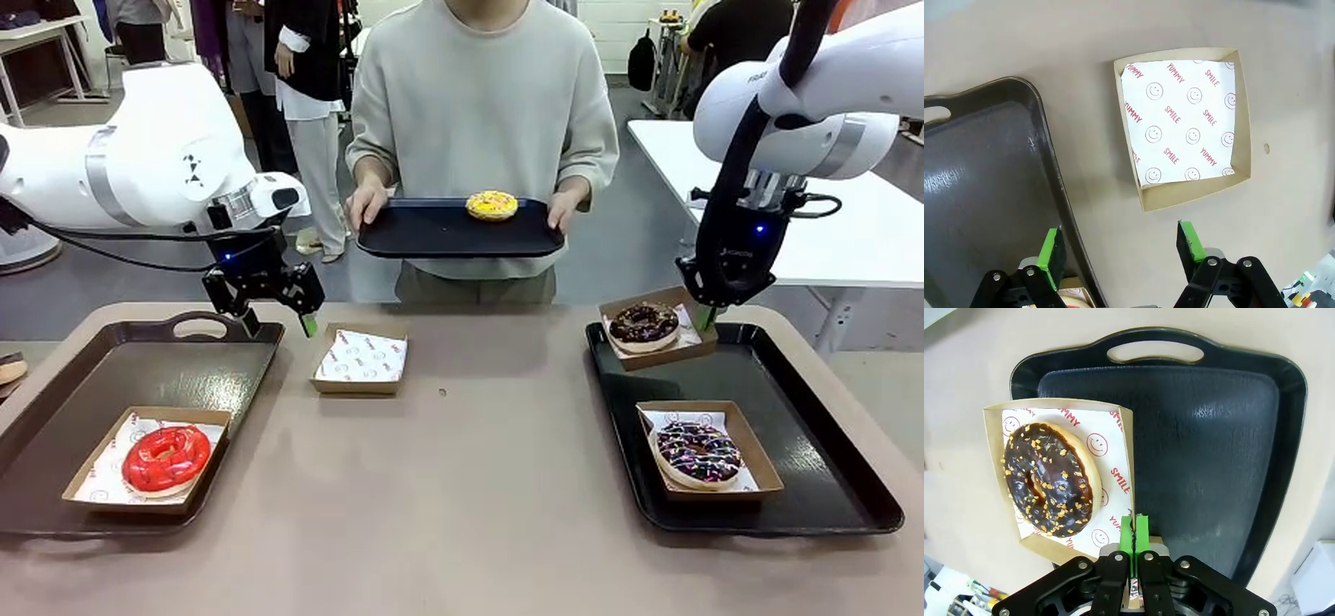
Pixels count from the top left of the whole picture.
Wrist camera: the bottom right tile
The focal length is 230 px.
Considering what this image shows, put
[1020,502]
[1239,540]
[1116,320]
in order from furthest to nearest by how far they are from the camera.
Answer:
[1239,540]
[1116,320]
[1020,502]

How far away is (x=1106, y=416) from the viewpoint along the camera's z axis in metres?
0.136

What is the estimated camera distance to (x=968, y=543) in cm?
39.3

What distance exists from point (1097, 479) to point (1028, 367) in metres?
0.142

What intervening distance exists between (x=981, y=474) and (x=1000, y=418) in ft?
0.598

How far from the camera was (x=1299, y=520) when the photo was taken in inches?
9.95

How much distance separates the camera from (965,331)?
203mm

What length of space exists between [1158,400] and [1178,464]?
0.070 m

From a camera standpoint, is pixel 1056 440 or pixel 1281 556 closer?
pixel 1056 440

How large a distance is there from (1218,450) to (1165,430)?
58 millimetres

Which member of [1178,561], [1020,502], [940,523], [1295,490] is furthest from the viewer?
[940,523]

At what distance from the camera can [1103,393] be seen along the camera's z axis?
0.219 metres

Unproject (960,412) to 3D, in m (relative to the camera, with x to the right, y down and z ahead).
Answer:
(-0.238, -0.076, 0.253)

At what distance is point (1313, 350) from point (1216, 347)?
0.116 m

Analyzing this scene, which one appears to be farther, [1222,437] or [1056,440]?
[1222,437]

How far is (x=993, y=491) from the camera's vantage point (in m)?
0.305

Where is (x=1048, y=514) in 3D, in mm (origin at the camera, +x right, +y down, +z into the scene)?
(-58, 33, 153)

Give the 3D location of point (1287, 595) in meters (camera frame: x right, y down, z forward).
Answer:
(1.428, 1.184, 1.570)

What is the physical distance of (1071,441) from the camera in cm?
13.7

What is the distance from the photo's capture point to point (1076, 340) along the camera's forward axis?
0.200 m

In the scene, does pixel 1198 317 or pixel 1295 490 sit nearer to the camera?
pixel 1198 317

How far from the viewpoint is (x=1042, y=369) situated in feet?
0.681

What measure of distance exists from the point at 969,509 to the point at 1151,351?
38.5 centimetres
